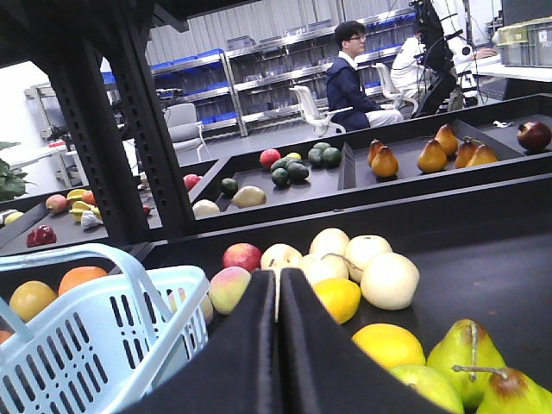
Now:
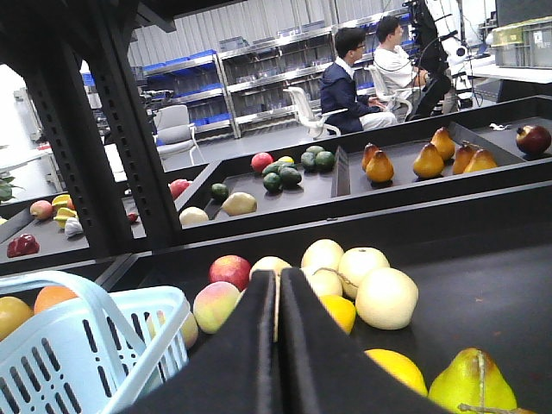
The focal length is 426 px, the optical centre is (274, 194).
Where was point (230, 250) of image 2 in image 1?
[242, 238]
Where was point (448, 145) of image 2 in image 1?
[452, 141]
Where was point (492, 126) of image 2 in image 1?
[495, 123]
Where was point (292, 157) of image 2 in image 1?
[299, 153]
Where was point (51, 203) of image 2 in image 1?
[66, 197]
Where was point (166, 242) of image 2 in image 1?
[181, 232]
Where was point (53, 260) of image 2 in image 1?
hidden
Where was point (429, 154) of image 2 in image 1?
[433, 150]
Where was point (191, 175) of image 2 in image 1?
[201, 171]
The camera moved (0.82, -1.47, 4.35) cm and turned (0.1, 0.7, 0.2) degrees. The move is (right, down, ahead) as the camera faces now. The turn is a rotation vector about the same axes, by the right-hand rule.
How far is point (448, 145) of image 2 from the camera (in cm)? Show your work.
In image 1: (452, 141)
Lens distortion: small
Without the rotation = (452, 141) rotated by (-0.1, -0.7, -0.2) degrees = (446, 141)
Disparity in y = 141 - 145 = -4 px, too small to triangulate
Estimated depth ≈ 120.6 cm
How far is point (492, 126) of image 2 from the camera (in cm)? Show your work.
In image 1: (495, 123)
Lens distortion: small
Without the rotation = (495, 123) rotated by (-0.1, -0.7, -0.2) degrees = (488, 123)
Disparity in x = 488 - 492 = -4 px, too small to triangulate
Estimated depth ≈ 146.0 cm
